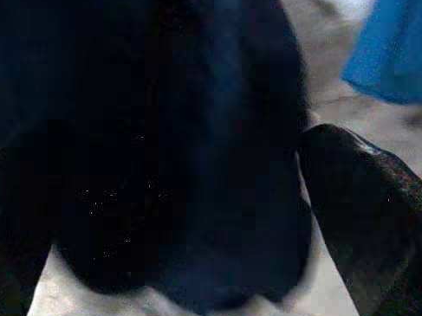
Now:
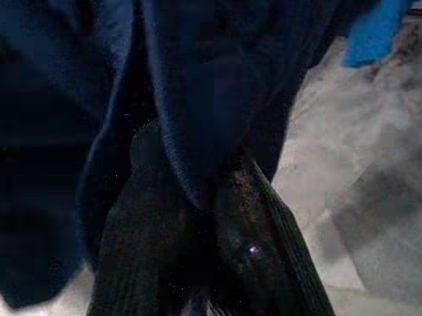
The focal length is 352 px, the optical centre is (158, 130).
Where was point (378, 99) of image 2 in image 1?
[415, 147]
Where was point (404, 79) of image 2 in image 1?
out of view
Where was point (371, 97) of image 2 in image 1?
[407, 143]
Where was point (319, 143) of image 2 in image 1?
hidden
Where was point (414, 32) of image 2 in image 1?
out of view
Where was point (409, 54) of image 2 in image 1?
out of view
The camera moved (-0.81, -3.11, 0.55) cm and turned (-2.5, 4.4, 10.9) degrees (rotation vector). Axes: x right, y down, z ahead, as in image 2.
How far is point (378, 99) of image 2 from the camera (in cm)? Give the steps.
Same point in image 1: (415, 147)
Lens distortion: small
Corrected for the turn = (415, 147) rotated by (2.5, -4.4, -10.9) degrees = (373, 87)
Shift in y = 87 - 99 = -12 px
Pixels from centre = 87 - 130 = -43 px
Depth = (focal length × move down - pixels from centre × move ahead) / shift = (352 × (-3.11) - (-43) × 0.55) / (-12) = (-1094.72 - (-23.65)) / (-12) = -1071.07 / (-12) = 89.3 cm
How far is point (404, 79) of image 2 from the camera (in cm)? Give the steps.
Same point in image 1: out of view, so can't triangulate
Depth ≈ 90.8 cm
